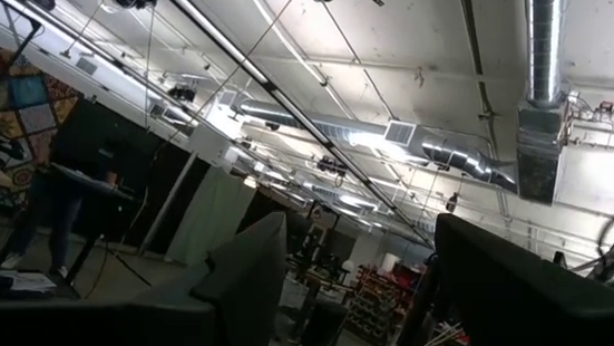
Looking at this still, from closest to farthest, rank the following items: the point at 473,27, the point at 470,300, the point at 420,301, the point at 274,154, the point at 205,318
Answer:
1. the point at 205,318
2. the point at 470,300
3. the point at 420,301
4. the point at 473,27
5. the point at 274,154

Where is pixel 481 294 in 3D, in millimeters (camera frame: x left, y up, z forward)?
(-39, -27, 78)

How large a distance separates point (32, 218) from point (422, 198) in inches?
182.60

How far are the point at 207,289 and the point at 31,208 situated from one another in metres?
3.47

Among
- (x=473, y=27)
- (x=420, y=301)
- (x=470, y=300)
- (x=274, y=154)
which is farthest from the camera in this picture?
(x=274, y=154)

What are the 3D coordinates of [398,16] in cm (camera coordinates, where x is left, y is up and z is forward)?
(-70.8, 121.1, 271.8)

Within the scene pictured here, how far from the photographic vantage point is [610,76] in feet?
7.55

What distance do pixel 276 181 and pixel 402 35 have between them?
326.3cm

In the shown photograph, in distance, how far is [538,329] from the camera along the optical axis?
0.06m

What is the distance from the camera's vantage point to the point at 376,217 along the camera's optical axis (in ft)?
17.77

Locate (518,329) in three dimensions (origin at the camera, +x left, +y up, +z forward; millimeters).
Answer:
(-40, -29, 65)

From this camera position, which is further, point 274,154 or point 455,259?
point 274,154

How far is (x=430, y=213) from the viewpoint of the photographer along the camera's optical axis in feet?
17.70

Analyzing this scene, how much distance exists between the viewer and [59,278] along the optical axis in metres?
3.15

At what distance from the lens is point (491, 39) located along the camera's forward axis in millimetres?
2511

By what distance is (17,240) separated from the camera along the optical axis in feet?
9.27

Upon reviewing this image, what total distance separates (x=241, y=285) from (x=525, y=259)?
0.06 m

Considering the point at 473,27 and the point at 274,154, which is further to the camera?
the point at 274,154

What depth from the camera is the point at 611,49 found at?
6.977 feet

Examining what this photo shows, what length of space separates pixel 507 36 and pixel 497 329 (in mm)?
2894

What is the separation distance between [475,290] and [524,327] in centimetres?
1.7

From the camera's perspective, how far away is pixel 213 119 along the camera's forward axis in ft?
18.20
